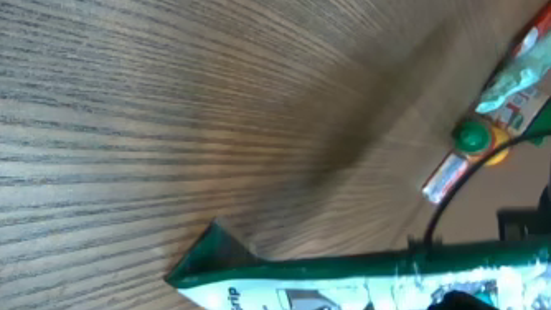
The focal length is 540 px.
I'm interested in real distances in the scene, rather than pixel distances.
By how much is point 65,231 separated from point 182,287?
102mm

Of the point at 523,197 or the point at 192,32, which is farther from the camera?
the point at 523,197

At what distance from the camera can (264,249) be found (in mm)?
353

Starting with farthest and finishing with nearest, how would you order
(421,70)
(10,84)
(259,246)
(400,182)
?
(400,182), (421,70), (259,246), (10,84)

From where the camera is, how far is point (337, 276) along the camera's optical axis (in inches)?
9.16

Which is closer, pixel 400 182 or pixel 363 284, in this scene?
pixel 363 284

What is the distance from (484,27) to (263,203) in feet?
0.91

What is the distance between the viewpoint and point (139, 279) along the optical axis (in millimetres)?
227

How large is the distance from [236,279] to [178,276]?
0.03m

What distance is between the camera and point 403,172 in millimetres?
577

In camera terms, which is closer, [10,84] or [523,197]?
[10,84]

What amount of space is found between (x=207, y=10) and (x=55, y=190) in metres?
0.07

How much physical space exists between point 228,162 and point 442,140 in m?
0.47

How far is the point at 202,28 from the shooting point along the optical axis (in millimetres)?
157

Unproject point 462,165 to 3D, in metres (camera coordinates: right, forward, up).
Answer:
(0.245, 0.771, -0.013)

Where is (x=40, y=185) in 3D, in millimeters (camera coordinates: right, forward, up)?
(-64, 139, -9)

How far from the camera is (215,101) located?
0.19m

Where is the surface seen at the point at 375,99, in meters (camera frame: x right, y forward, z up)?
(0.060, 0.345, 0.034)

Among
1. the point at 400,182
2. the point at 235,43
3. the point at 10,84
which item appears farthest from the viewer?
the point at 400,182

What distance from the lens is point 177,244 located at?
0.779 ft

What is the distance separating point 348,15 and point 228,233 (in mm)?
122

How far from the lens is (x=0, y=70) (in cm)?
10.6

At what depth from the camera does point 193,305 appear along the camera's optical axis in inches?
12.11
